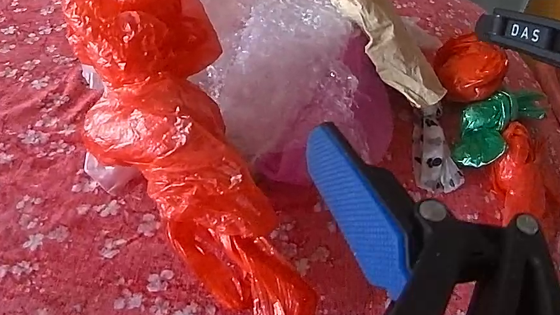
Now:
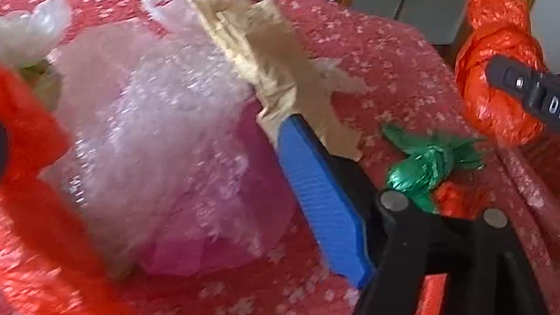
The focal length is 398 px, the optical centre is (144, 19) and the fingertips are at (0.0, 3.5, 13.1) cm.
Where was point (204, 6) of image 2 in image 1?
out of view
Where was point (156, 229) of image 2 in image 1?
[282, 137]
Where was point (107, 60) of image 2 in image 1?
out of view
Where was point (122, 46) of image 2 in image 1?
out of view
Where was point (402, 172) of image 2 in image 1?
[476, 111]
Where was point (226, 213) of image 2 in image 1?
[343, 124]
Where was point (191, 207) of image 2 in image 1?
[313, 118]
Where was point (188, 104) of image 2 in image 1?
[303, 33]
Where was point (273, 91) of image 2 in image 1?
[375, 27]
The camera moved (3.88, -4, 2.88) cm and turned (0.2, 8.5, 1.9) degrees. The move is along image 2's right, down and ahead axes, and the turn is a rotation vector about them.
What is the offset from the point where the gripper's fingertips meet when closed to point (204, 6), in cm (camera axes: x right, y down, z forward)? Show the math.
Match in image 1: out of view, so can't triangulate
Depth ≈ 25.6 cm
Right of the camera = (x − centre x) × depth / focal length = (204 − 144) × 25.6 / 398 = 3.9 cm
Down from the camera = (y − centre y) × depth / focal length = (6 − 19) × 25.6 / 398 = -0.8 cm
From the fingertips = (right, down, depth) − fingertips = (3.9, -0.8, 25.6) − (0.0, 3.5, 13.1) = (3.9, -4.3, 12.5) cm
Between the fingers? no
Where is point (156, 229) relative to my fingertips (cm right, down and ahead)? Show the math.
Match in image 1: (282, 137)
Lens distortion: too large to triangulate
Depth ≈ 17.2 cm
Right of the camera ≈ 0.6 cm
Down from the camera ≈ 10.1 cm
From the fingertips = (right, down, depth) − fingertips = (0.6, 10.1, 17.2) − (0.0, 3.5, 13.1) = (0.6, 6.6, 4.1) cm
Between the fingers? no
